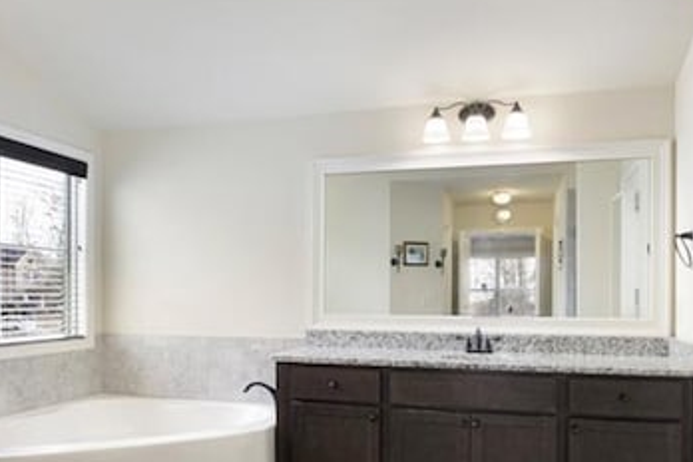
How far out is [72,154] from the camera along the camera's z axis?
12.4 ft

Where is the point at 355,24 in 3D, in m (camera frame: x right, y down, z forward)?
(0.03, -0.97, 3.07)

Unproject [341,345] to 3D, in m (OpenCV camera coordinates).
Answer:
(-0.04, 0.66, 3.60)

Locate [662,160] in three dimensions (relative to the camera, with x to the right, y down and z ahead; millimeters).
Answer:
(1578, -347, 3337)

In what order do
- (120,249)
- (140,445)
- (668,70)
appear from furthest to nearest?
(120,249), (668,70), (140,445)

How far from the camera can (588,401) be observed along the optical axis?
2.83 metres

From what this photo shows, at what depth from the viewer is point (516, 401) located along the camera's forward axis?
114 inches

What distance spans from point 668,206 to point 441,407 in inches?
60.2

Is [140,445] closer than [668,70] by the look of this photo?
Yes

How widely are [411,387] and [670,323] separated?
4.47 feet

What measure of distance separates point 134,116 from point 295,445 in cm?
223

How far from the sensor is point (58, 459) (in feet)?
8.27

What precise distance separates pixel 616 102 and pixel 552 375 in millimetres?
1489

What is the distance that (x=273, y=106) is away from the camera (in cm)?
372

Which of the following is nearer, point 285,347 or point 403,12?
point 403,12

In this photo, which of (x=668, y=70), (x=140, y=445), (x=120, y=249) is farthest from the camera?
(x=120, y=249)

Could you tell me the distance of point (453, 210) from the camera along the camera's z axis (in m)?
3.61

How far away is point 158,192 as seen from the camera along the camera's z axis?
3.96 m

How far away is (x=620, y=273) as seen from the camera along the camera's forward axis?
3.40 meters

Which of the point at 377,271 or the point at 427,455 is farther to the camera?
the point at 377,271

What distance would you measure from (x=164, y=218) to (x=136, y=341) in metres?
0.81

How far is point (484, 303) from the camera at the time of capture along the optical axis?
11.6 ft

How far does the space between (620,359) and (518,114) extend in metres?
1.32
